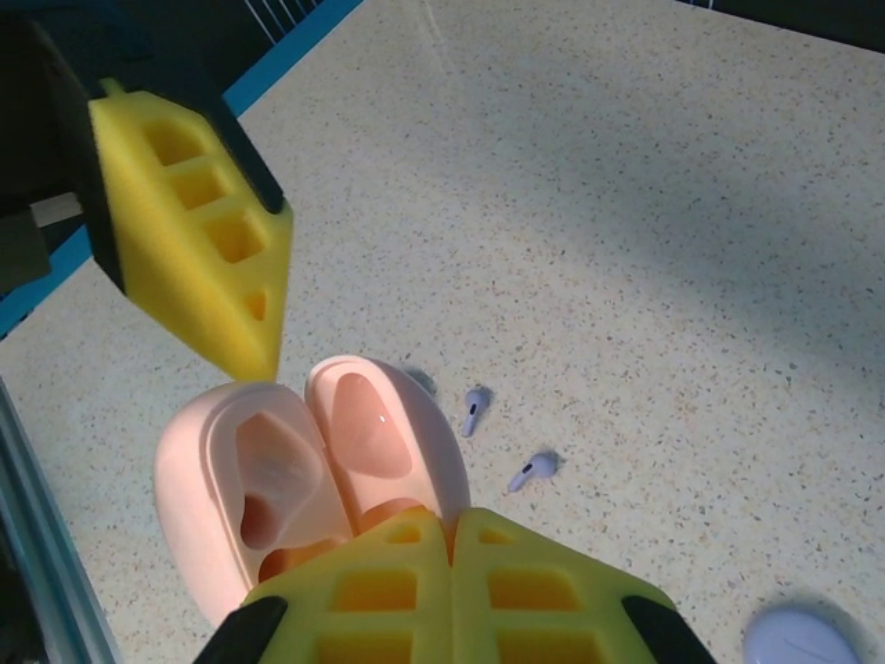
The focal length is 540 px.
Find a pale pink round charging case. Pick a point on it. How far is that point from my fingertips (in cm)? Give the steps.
Where the fingertips would meet: pixel (452, 538), depth ≈ 9.3 cm
Pale pink round charging case: pixel (268, 477), depth ≈ 8.5 cm
Ahead = object depth - fingertip depth = 8.5 - 9.3 = -0.8 cm
Right of the fingertips ≈ -2.9 cm
Down from the fingertips ≈ -1.2 cm
Distance = √(ahead² + right² + down²) = √((-0.8)² + (-2.9)² + (-1.2)²) = 3.2 cm
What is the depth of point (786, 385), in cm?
32.5
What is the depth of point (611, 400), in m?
0.354
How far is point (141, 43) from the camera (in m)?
0.112
